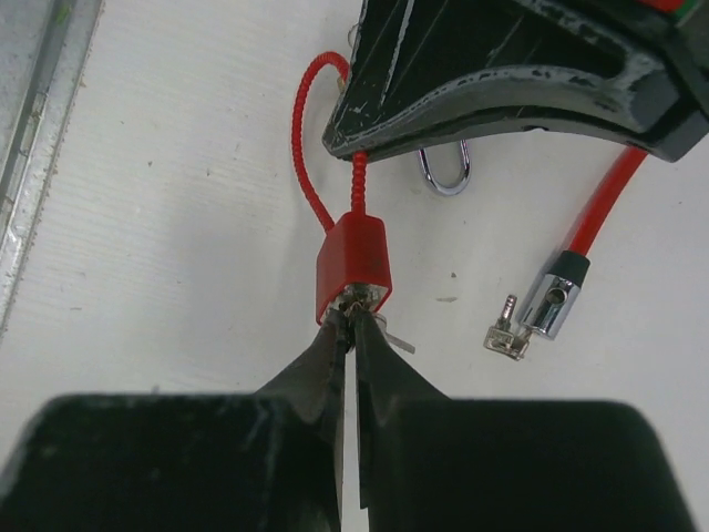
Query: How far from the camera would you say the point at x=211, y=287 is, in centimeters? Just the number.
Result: 23.9
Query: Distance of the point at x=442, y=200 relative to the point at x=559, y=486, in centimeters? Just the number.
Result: 25.7
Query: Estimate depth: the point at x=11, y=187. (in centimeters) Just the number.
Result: 20.9
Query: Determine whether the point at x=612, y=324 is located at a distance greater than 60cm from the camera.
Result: No.
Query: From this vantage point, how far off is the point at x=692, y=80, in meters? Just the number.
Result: 0.088
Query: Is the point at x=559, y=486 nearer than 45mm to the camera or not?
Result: Yes.
